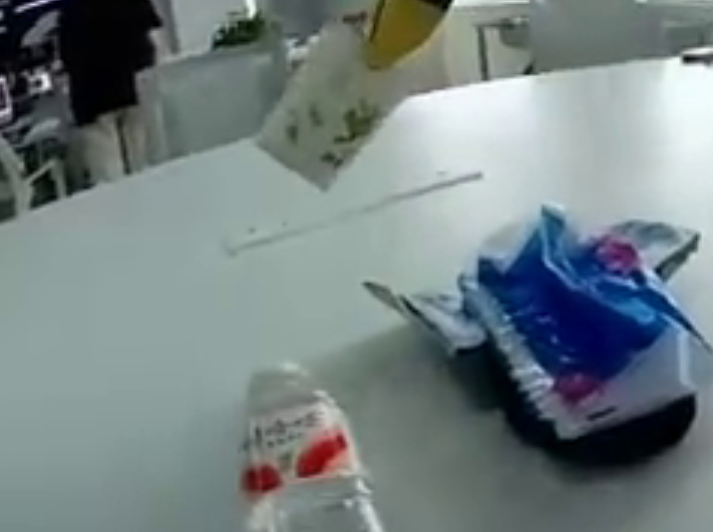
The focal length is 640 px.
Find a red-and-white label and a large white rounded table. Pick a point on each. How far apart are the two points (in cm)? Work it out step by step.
Red-and-white label: pixel (299, 449), depth ≈ 23.9 cm
Large white rounded table: pixel (145, 395), depth ≈ 39.6 cm
Gap in the image plane ≈ 13.2 cm
Depth gap = 39.6 − 23.9 = 15.7 cm
Total distance = √(gap in the image plane² + depth gap²) = √(13.2² + 15.7²) = 20.5 cm
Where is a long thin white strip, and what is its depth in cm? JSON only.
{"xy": [335, 220], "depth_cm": 62.7}
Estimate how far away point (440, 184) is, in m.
0.682
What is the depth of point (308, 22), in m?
5.344
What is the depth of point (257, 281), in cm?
52.4
